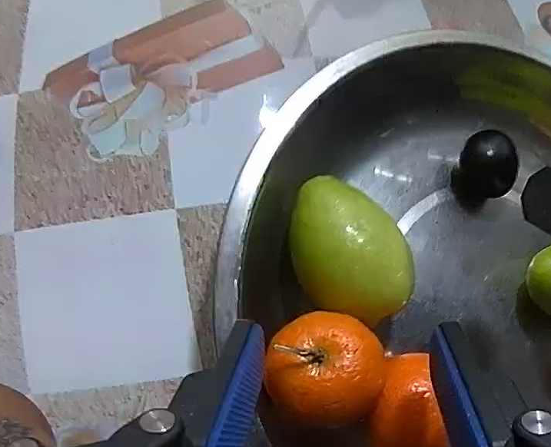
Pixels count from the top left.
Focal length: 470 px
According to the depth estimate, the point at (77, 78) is one hundred eighty-five millimetres from the camera.
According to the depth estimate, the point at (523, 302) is one hundred eighty-eight millimetres from the camera.
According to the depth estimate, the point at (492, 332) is one hundred eighty-two millimetres from the camera.
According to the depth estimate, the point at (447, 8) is two hundred twenty-six millimetres from the camera.
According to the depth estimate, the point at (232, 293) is one hundred thirty-nine millimetres from the camera.
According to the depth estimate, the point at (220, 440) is seventy-six millimetres from the camera.
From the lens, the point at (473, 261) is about one hundred ninety millimetres away.
